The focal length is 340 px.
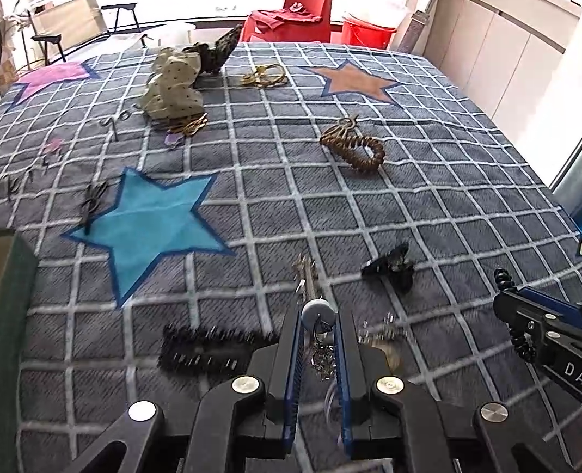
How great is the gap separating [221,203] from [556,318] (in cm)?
24.1

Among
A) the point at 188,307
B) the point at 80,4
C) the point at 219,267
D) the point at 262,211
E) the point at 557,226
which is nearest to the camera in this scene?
the point at 188,307

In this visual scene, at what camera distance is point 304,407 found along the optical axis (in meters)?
0.167

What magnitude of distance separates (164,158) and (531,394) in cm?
35.1

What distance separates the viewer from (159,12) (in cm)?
168.1

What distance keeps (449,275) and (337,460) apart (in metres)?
0.157

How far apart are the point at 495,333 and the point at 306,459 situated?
0.157m

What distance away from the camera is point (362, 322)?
0.670ft

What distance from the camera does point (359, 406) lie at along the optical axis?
0.069 metres

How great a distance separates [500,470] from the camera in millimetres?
41

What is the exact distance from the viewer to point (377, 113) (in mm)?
372

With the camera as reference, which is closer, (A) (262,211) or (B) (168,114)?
(A) (262,211)

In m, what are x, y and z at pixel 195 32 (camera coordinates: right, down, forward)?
(-0.594, -1.202, 1.677)

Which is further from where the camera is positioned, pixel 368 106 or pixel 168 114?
pixel 368 106

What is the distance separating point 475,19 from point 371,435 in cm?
205.1

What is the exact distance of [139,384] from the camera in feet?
0.540

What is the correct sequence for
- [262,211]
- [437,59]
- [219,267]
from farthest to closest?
[437,59], [262,211], [219,267]

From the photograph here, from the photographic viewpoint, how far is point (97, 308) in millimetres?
189

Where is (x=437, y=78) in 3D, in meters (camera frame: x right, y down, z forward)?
(0.249, -0.276, 0.497)

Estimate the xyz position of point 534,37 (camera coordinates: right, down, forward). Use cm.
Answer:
(108.6, -91.7, 102.5)

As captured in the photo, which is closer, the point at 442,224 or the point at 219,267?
the point at 219,267

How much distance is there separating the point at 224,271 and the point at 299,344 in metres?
0.130

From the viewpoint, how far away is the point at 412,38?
1.720 meters
